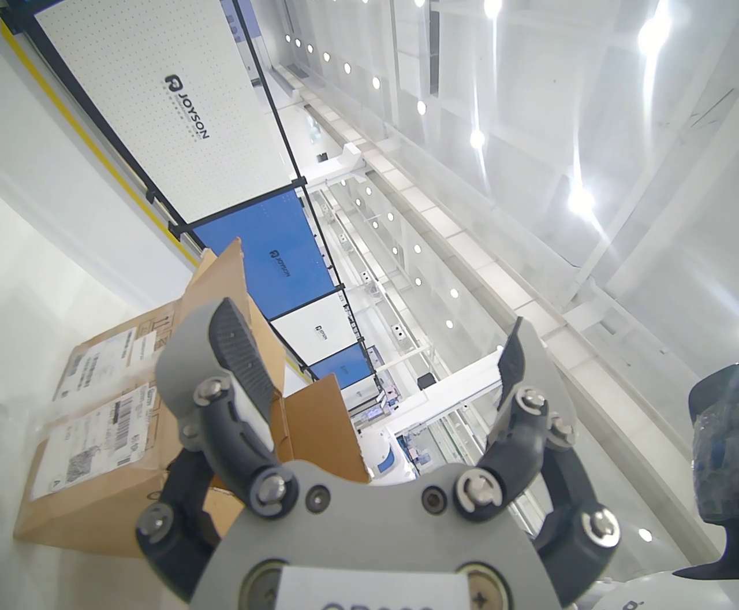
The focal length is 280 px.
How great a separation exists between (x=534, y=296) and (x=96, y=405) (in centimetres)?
588.2

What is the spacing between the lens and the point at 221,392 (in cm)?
7.8

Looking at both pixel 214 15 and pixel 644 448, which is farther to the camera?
pixel 644 448

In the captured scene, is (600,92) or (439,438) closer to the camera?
(600,92)

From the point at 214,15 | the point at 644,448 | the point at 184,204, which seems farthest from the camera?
the point at 644,448

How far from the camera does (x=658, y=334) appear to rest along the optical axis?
356.4cm

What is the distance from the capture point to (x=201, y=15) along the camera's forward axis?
1.45 m

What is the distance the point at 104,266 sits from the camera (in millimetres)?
1390

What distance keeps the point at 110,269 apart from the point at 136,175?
3.397 ft

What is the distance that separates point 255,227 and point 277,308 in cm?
120.0

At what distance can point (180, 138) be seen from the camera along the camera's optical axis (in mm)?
1840

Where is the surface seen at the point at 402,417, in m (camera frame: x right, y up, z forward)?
(0.530, -2.263, 5.527)

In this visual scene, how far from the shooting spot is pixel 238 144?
2021 mm

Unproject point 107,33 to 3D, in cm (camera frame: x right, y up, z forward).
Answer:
(-151.6, 152.8, 132.9)

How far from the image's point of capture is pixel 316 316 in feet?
12.75

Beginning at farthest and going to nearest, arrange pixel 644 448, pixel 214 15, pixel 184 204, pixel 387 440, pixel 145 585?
pixel 644 448 → pixel 184 204 → pixel 214 15 → pixel 387 440 → pixel 145 585

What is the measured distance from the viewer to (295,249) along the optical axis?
2935 mm

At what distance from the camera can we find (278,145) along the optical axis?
7.396 ft

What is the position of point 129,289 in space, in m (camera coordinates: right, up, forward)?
(-1.409, 0.088, 1.503)

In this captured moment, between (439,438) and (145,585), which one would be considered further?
(439,438)

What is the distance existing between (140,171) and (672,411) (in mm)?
6820

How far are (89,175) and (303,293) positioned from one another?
7.299ft

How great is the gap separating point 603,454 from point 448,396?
8.858 feet
